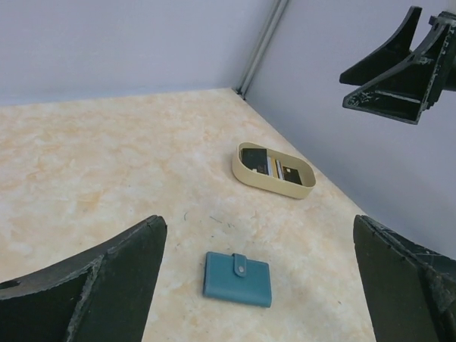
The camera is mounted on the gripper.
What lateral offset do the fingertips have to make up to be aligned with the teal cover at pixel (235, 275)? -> Left 34 mm
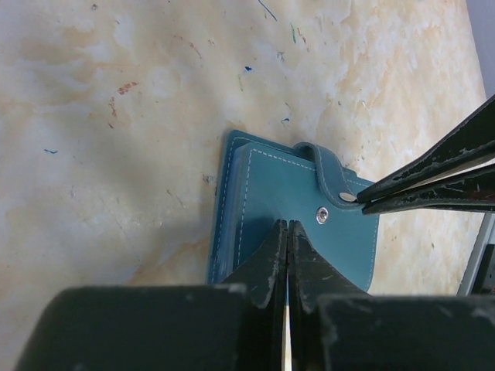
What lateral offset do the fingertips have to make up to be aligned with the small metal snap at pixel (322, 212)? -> Right 18 mm
